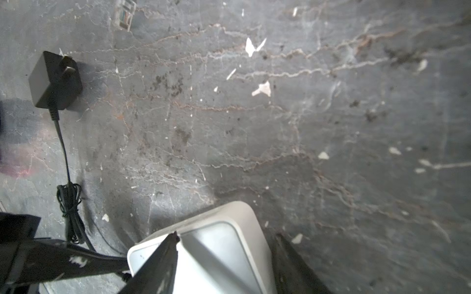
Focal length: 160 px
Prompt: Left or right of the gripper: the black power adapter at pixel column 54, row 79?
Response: left

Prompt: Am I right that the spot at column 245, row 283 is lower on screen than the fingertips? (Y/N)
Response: Y

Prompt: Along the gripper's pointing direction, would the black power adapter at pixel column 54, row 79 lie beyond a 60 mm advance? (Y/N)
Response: Y

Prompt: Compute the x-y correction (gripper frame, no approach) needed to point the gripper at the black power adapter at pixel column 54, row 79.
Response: 172 mm to the left, then 71 mm up

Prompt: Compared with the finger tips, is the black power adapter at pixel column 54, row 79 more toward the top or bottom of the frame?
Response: top

